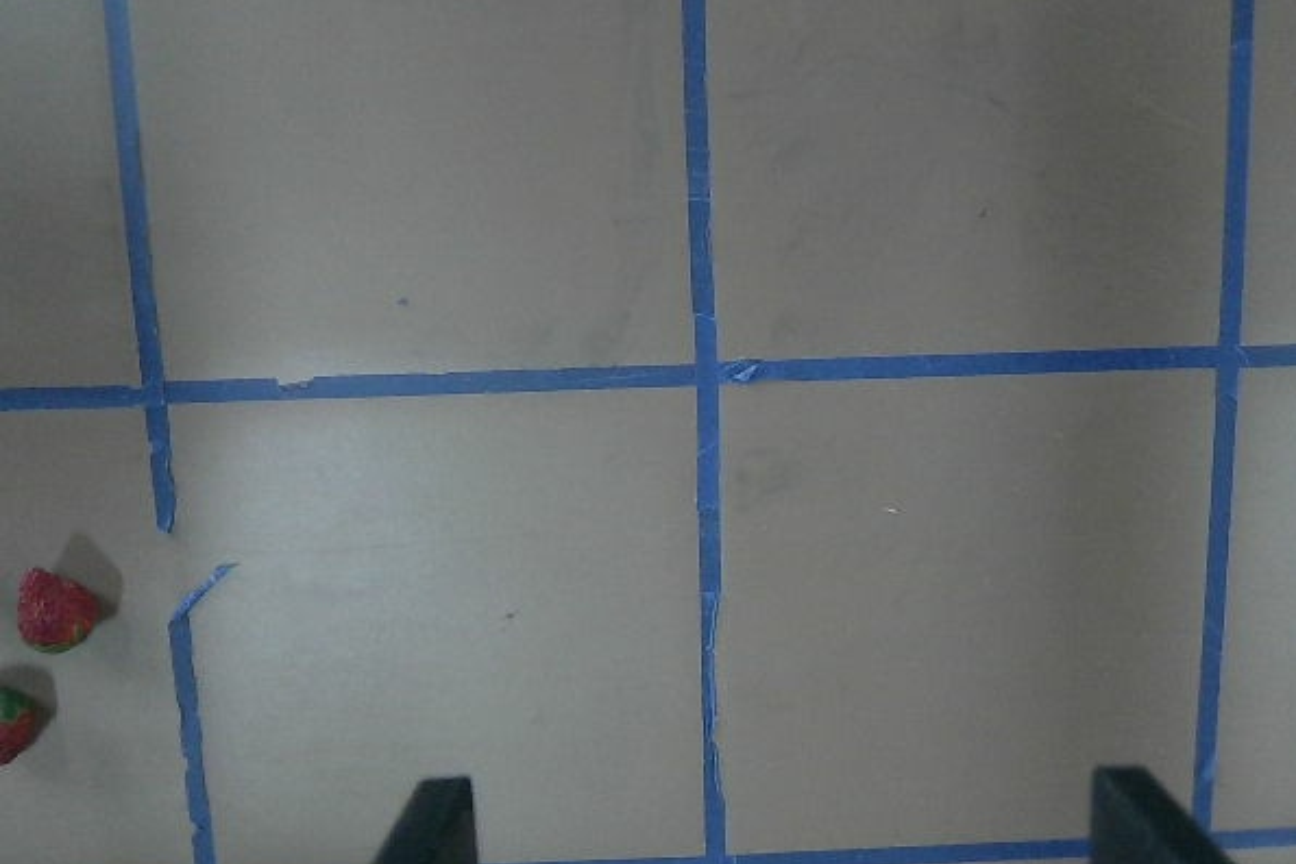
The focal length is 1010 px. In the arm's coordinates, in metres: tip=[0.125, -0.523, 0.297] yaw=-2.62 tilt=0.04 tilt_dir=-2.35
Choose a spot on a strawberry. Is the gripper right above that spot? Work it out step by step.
Strawberry: at (59, 608)
Where the gripper would land: (711, 498)
Error right in the picture ≈ -0.280 m
Error up in the picture ≈ -0.036 m
Picture right, in the arm's axes = (cos(yaw), sin(yaw)) = (cos(-2.62), sin(-2.62)) = (-0.867, -0.498)
Picture up, in the arm's axes = (-sin(yaw), cos(yaw)) = (0.498, -0.867)
Move = error right × picture right + error up × picture up = -0.280 × (-0.867, -0.498) + (-0.036) × (0.498, -0.867) = (0.225, 0.171) m
New position = tip + move = (0.125, -0.523) + (0.225, 0.171) = (0.350, -0.352) m
Distance to move = √(0.225² + 0.171²) = 0.283 m
Lined up (within 0.02 m)? 0.283 ≥ 0.02, so no
